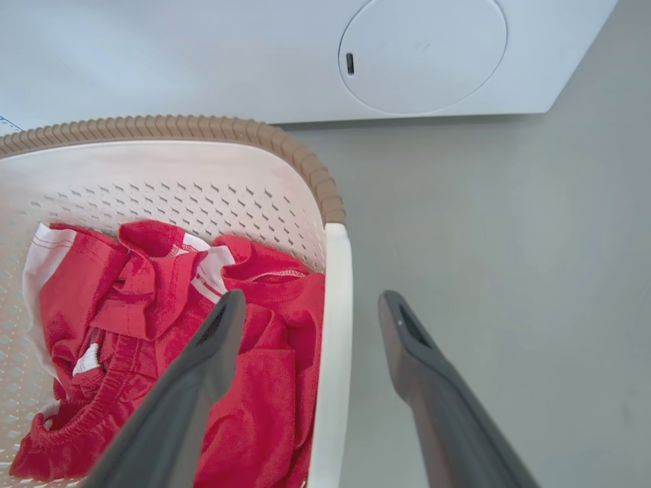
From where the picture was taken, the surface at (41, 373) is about 22.8 cm away.
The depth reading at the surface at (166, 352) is 21.9 cm.
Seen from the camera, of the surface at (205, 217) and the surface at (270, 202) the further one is the surface at (205, 217).
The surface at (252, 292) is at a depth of 23.4 cm.
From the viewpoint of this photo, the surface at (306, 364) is 22.3 cm away.
